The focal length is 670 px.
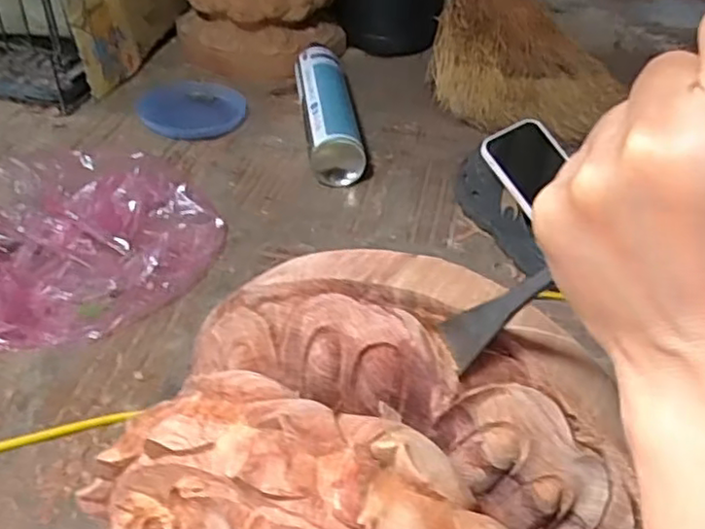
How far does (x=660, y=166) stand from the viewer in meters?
0.156

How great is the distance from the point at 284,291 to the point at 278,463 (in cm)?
10.0

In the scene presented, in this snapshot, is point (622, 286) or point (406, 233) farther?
point (406, 233)

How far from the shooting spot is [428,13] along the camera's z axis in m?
0.995

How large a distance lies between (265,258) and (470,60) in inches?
15.88

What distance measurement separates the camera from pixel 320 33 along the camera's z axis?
1013 millimetres

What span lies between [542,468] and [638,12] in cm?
104.2

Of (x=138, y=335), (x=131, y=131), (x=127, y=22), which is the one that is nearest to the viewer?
(x=138, y=335)

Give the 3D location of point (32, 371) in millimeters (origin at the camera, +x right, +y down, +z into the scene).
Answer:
(-265, 89, 569)

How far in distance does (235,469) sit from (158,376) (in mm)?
370

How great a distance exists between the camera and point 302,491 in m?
0.220

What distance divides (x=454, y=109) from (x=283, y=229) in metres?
0.321

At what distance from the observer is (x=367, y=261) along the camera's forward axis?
298 mm

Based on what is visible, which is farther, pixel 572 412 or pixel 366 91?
pixel 366 91

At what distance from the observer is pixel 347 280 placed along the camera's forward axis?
0.285 meters

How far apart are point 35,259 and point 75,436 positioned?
0.695 ft

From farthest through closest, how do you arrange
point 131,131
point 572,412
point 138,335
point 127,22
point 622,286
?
1. point 127,22
2. point 131,131
3. point 138,335
4. point 572,412
5. point 622,286

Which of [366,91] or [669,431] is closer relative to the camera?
[669,431]

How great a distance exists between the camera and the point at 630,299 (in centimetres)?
17.6

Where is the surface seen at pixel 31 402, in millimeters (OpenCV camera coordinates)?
(-256, 110, 549)

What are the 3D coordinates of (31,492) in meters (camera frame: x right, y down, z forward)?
(-0.227, 0.162, 0.486)

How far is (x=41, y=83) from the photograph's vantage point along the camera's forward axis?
3.033 feet

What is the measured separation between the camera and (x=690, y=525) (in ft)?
0.558
